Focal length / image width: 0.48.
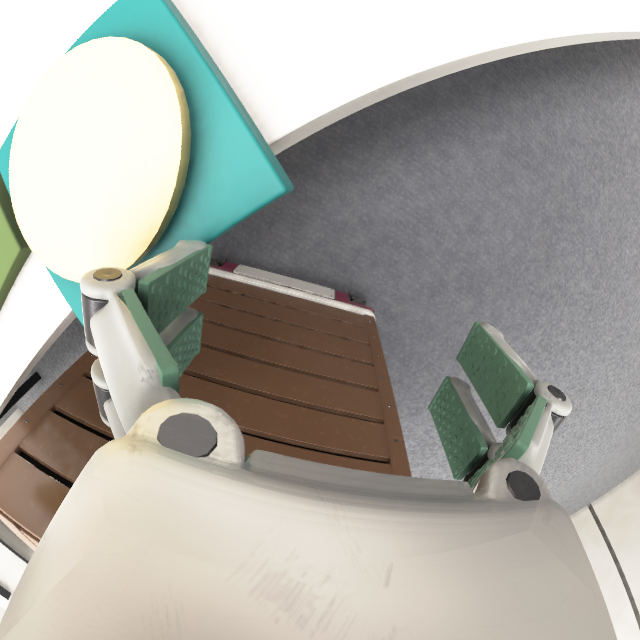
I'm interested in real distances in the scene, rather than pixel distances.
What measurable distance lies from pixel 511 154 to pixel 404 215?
40.6 centimetres

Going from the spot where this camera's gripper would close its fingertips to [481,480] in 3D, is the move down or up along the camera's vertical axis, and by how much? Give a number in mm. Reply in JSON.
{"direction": "down", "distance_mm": 22}

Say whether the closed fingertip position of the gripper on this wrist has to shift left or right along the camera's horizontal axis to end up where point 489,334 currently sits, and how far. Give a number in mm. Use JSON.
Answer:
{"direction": "right", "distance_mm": 62}

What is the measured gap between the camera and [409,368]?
105.7 cm

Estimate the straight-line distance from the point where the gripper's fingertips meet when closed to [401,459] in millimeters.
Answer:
331

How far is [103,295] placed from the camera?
63mm

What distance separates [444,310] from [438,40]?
0.93 metres

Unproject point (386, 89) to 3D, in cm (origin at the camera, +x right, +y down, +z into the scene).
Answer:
(3.3, -11.3, 12.0)

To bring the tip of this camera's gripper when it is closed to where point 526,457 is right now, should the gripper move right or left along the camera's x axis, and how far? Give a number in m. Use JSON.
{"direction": "right", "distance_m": 0.041}

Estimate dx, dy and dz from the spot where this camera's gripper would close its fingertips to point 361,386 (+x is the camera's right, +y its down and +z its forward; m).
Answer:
(0.066, 0.108, 0.394)

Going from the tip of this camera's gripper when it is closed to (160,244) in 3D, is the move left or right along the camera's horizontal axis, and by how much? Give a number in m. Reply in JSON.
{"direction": "left", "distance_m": 0.076}

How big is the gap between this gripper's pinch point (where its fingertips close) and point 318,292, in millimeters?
691

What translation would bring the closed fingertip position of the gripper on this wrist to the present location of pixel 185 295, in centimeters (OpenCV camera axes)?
(-5.2, -1.5, -3.0)

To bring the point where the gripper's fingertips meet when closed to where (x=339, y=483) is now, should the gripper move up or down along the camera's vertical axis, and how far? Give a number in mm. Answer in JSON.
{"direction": "down", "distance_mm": 16}

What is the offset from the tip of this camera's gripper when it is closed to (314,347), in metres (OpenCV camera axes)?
(-0.016, 0.045, 0.459)

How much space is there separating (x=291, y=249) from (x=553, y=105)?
995 mm

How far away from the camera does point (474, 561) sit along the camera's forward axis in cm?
2.7

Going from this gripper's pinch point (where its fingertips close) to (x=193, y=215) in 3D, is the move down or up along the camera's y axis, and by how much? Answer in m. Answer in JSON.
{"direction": "up", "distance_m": 0.050}

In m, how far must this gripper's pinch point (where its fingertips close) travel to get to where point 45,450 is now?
0.35

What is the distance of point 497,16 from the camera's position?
3.30 inches
